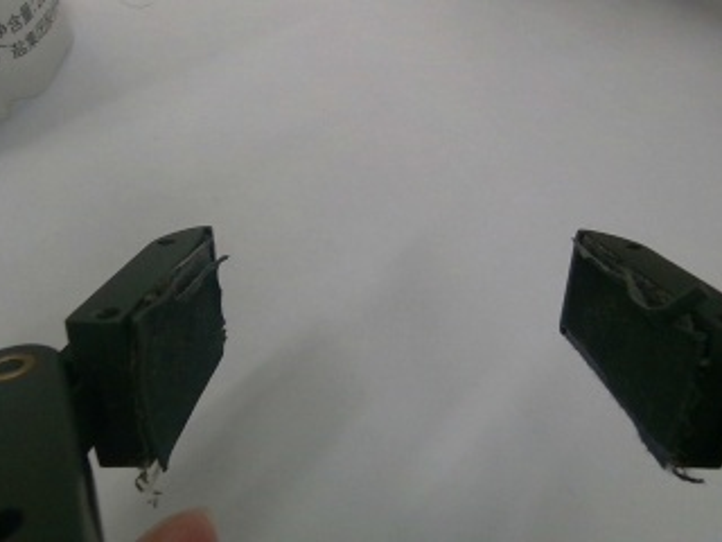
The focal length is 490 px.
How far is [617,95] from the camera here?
0.228 metres

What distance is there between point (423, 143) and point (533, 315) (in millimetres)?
79

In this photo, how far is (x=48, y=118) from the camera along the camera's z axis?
168mm

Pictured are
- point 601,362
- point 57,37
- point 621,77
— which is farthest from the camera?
point 621,77

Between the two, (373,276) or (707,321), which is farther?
(373,276)

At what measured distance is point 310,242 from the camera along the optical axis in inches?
6.30

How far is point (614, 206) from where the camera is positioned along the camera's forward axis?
0.191 metres

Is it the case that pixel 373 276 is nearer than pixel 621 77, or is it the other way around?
pixel 373 276

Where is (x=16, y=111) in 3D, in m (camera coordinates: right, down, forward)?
(-0.119, -0.055, 0.167)

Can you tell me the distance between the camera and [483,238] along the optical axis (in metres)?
0.173

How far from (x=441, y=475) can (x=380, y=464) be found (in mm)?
17

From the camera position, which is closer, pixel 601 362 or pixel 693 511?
pixel 601 362

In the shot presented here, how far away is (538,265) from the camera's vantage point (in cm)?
17.1

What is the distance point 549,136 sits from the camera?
0.206m

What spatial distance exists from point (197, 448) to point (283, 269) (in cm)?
5.7

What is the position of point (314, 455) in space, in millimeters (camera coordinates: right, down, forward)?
(-12, 48, 127)

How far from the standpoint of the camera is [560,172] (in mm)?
196

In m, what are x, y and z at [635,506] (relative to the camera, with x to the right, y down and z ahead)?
(0.076, 0.065, 0.134)

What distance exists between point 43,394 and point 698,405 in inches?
3.62

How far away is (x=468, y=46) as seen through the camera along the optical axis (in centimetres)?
22.9

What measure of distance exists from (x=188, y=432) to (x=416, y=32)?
0.648 feet

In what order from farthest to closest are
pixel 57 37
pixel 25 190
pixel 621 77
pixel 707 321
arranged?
pixel 621 77 > pixel 57 37 > pixel 25 190 > pixel 707 321

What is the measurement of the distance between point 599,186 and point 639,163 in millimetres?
28
